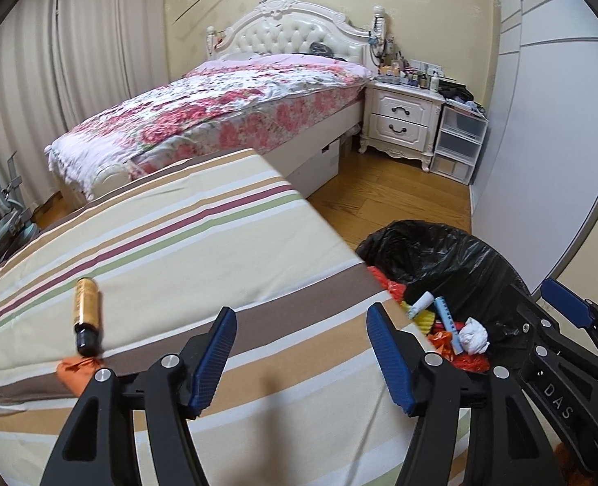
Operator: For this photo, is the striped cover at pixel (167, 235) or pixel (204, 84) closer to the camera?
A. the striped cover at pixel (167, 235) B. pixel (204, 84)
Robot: A.
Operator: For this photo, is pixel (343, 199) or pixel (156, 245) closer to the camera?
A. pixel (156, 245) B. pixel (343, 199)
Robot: A.
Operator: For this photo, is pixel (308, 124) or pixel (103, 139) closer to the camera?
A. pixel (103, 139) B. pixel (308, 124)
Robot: A.
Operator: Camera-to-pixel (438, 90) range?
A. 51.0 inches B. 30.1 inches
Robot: A.
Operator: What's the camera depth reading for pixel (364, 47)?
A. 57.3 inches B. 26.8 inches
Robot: A.
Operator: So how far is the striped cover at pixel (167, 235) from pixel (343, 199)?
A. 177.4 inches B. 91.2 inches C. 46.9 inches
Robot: C.
